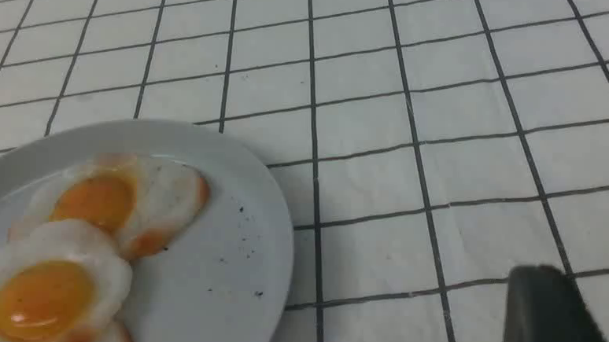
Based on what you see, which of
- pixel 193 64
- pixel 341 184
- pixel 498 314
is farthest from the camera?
pixel 193 64

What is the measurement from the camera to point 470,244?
278 mm

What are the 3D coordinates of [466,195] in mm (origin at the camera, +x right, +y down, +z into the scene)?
(68, 10, 296)

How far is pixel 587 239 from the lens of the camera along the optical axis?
269mm

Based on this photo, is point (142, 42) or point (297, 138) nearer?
point (297, 138)

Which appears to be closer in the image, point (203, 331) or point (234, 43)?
point (203, 331)

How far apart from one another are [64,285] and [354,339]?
0.364 ft

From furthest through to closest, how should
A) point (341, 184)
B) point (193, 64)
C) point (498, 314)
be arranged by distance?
1. point (193, 64)
2. point (341, 184)
3. point (498, 314)

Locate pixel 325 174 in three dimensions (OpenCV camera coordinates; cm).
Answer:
(0.9, 0.2, 32.1)

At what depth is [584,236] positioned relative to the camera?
0.886ft

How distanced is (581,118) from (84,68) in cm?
27.8

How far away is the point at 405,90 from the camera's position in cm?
35.3

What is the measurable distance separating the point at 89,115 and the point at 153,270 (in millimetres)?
130

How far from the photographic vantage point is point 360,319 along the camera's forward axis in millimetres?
264

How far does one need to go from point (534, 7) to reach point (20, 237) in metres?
0.281

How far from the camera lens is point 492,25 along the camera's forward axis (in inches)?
14.82

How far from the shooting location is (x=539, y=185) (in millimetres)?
293

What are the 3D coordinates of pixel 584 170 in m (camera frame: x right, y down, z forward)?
(0.116, 0.000, 0.293)

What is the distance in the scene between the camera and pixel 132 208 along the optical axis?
1.028 feet

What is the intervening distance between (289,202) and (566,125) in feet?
0.419

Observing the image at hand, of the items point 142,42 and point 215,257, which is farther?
point 142,42

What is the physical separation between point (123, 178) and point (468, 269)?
159mm

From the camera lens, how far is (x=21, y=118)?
0.402 metres
